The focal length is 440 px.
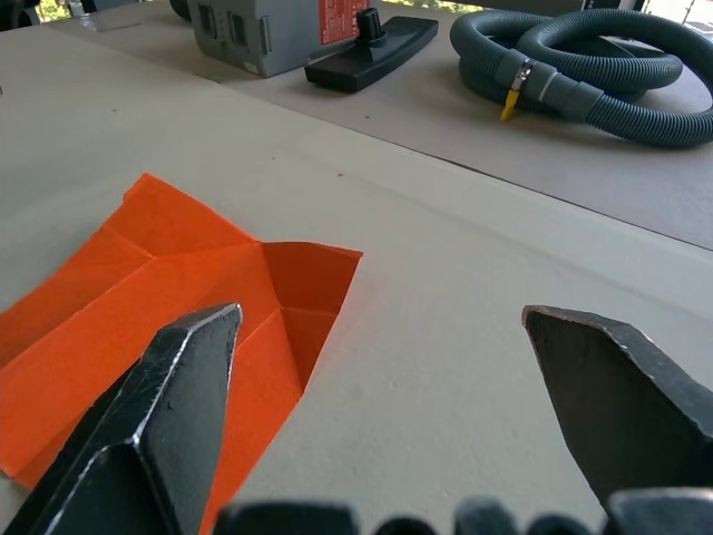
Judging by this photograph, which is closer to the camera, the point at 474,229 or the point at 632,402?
the point at 632,402

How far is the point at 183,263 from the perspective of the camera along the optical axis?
216 mm

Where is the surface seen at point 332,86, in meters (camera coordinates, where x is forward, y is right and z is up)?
(0.398, -0.022, 0.163)

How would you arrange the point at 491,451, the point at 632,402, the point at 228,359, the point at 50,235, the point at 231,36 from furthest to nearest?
the point at 231,36, the point at 50,235, the point at 491,451, the point at 228,359, the point at 632,402

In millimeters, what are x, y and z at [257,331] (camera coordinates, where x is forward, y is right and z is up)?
(193, -44, -30)

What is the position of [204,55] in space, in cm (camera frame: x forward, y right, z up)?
(47.3, -16.7, 22.9)

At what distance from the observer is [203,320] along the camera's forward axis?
85 millimetres

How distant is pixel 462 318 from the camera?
20.0 centimetres

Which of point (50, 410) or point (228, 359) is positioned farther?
point (50, 410)

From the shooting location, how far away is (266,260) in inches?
8.54

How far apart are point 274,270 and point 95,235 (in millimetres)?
98

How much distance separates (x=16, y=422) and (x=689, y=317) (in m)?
0.282

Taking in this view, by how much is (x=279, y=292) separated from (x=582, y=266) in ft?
0.506

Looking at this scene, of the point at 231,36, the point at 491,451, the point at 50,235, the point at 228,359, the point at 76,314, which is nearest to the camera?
the point at 228,359

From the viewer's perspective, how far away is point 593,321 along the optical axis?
81mm

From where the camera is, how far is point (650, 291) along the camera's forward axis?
0.209 meters

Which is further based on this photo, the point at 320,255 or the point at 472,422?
the point at 320,255

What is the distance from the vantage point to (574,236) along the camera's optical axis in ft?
0.791

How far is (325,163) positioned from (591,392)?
0.254m

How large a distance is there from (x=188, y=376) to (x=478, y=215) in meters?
0.215

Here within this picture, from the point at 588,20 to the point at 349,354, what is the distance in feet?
1.118

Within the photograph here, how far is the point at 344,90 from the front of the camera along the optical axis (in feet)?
1.293

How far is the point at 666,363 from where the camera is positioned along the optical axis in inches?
2.66
